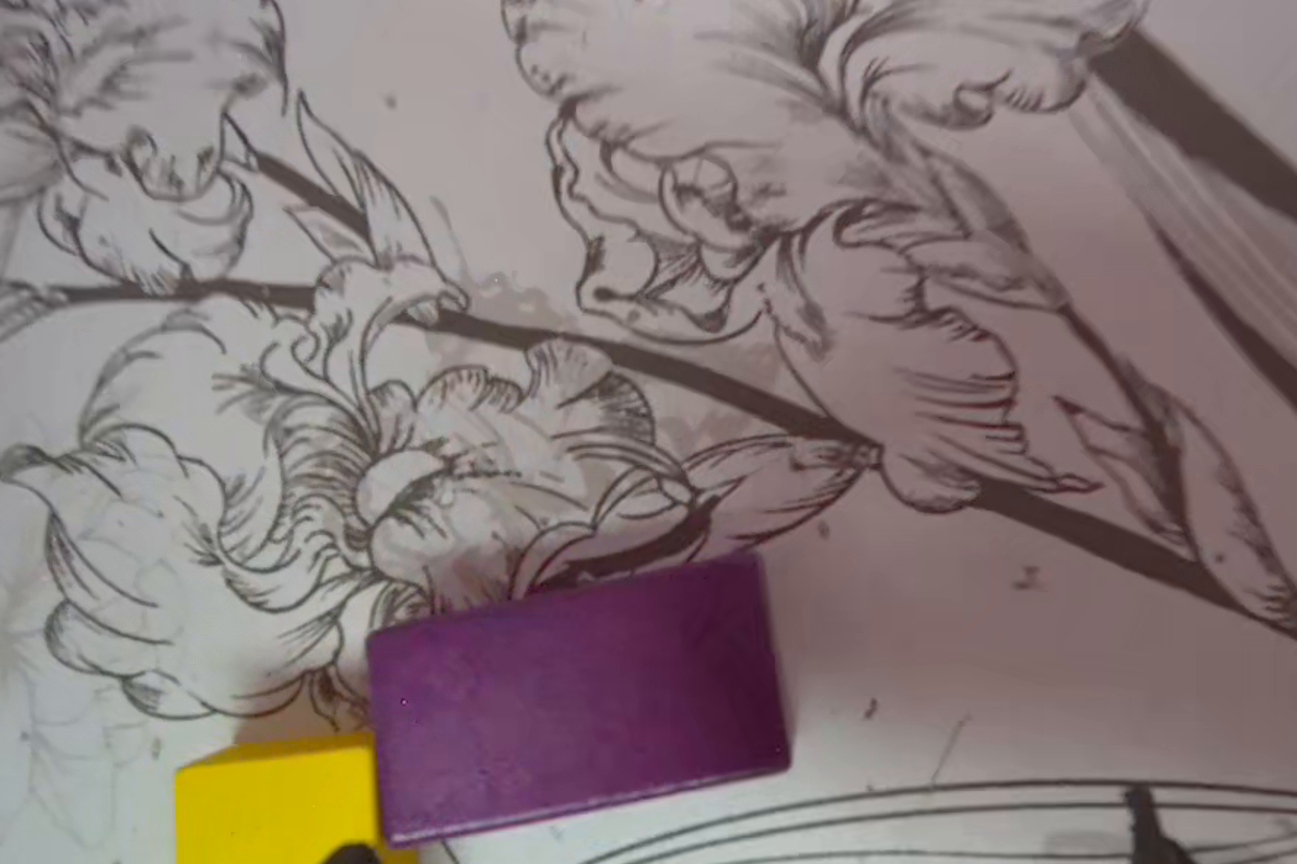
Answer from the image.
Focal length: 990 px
### real length of the purple block at (594, 696)?
59 mm

### distance camera the yellow block at (272, 806)
142 mm

